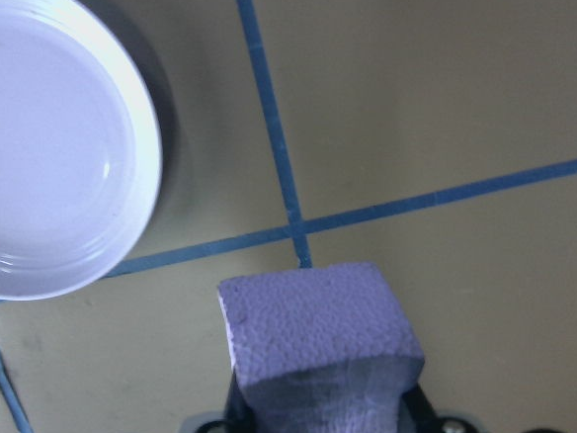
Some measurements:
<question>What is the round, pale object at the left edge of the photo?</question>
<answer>A plate or shallow dish</answer>
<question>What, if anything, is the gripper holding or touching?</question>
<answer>The gripper is holding a purple, block-like object with a soft or spongy look.</answer>
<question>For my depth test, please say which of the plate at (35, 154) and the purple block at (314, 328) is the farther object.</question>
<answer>The plate</answer>
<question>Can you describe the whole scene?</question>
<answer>A gripper at the bottom of the view has a purple, block-like object between its dark fingers. Below it is a tan or grey-brown surface crossed by blue lines, and a round, pale lavender dish sits at the upper left, partly out of view.</answer>
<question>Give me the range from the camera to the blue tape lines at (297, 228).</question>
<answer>12.4in</answer>
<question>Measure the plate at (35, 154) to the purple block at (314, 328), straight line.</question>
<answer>9.6in</answer>
